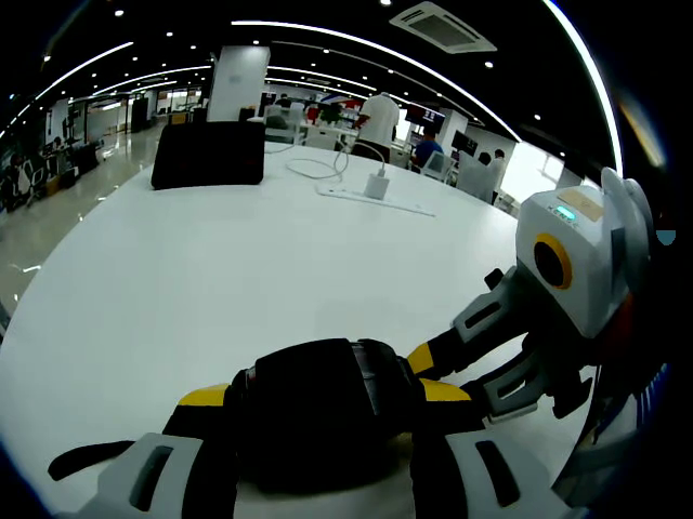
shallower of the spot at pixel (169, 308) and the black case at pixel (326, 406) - The black case at pixel (326, 406).
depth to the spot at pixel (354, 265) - 0.3m.
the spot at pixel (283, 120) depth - 2.4m.
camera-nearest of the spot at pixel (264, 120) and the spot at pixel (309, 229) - The spot at pixel (309, 229).
